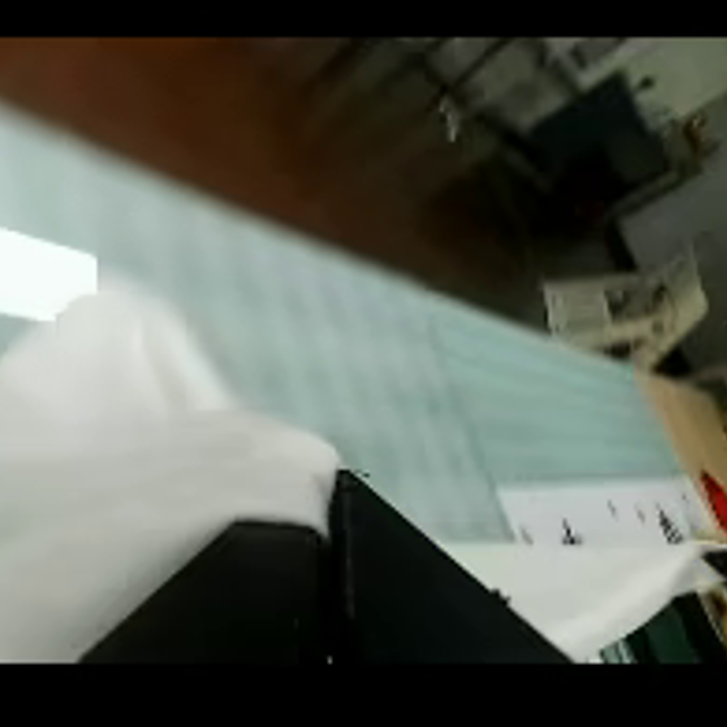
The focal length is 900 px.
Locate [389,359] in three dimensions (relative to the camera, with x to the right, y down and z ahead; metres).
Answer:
(0.029, -0.004, 1.007)

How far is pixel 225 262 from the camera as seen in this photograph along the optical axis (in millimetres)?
798

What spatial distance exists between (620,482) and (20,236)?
47.58 inches

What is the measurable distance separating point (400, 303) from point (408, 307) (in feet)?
0.062

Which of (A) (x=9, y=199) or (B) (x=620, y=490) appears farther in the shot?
(B) (x=620, y=490)

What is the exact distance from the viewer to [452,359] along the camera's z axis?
1.172 metres

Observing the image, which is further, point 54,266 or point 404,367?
point 404,367

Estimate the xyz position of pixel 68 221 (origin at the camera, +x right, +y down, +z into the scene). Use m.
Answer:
(-0.213, -0.103, 0.642)

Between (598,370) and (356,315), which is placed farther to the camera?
(598,370)

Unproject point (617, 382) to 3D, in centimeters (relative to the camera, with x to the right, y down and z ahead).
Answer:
(52.9, 3.9, 188.6)

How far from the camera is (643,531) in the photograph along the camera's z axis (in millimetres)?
1522

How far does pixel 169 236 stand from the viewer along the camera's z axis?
740 millimetres

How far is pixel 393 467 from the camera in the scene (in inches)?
35.61

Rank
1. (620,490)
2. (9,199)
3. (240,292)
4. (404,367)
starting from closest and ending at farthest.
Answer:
1. (9,199)
2. (240,292)
3. (404,367)
4. (620,490)

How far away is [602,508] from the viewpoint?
55.01 inches

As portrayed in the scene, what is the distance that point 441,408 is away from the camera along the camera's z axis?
3.514ft

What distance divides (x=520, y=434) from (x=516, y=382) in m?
0.115

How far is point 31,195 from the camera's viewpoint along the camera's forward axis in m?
0.616

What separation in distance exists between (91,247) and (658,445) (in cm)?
153.3

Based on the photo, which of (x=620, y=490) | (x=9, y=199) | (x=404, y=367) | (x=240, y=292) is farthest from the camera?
(x=620, y=490)

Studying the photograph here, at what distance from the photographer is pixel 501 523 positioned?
1058mm

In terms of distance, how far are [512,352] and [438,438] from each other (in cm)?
41.0

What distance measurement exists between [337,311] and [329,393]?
0.118 m
